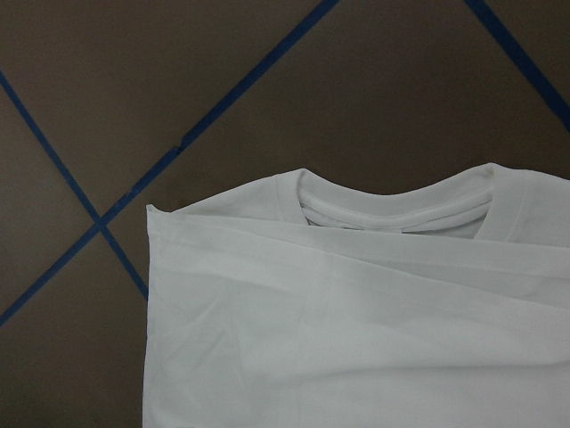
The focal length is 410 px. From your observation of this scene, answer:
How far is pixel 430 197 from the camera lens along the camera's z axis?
12.71 inches

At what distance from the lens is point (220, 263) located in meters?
0.39

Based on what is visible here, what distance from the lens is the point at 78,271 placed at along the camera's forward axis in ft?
1.49

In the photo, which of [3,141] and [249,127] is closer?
[249,127]

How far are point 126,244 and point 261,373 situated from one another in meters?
0.19

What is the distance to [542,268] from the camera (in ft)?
0.98

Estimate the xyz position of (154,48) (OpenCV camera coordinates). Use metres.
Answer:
(-0.124, -0.154, 0.386)

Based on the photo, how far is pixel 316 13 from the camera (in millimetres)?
334

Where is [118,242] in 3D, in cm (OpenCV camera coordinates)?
(-17.6, 3.1, 43.2)

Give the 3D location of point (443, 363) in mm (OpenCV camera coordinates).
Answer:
(124, 119, 326)

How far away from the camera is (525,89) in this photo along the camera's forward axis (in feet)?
0.96

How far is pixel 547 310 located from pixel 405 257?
106mm

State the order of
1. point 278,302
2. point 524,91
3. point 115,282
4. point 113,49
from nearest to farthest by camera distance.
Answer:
point 524,91 → point 278,302 → point 113,49 → point 115,282

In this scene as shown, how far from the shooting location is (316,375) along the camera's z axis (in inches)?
14.34

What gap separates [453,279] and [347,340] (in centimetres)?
10.1

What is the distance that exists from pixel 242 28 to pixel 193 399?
35.8 cm

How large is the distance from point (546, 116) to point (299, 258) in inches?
8.45

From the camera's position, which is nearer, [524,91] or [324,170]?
[524,91]

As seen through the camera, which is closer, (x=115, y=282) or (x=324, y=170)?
(x=324, y=170)

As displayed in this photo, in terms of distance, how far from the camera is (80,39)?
1.359 feet

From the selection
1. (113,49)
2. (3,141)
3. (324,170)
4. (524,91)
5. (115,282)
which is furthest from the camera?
(3,141)

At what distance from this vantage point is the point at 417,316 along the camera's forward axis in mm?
330

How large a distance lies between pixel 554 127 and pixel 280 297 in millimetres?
250
